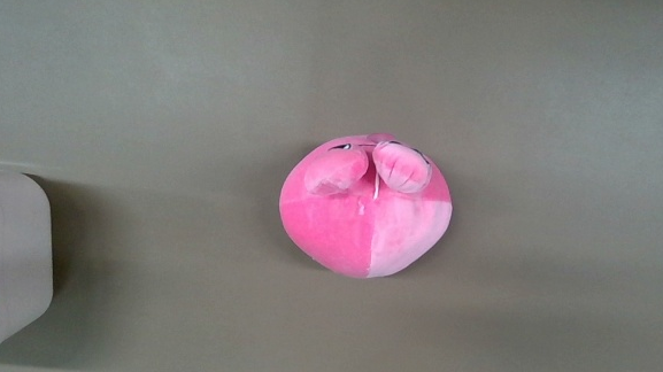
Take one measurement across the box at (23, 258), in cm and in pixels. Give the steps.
Physical span ~ 17.8 cm
Edges: (23, 175), (23, 326)
Span in the image = 326 - 175 = 151 px
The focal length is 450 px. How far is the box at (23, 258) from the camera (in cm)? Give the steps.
Distance = focal length * physical span / span in the image = 450 * 17.8 / 151 = 53.0 cm
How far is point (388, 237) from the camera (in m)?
0.436
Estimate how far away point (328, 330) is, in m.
0.591
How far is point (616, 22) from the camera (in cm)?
52.0
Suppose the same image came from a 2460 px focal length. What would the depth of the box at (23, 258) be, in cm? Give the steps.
Distance = focal length * physical span / span in the image = 2460 * 17.8 / 151 = 290.0 cm
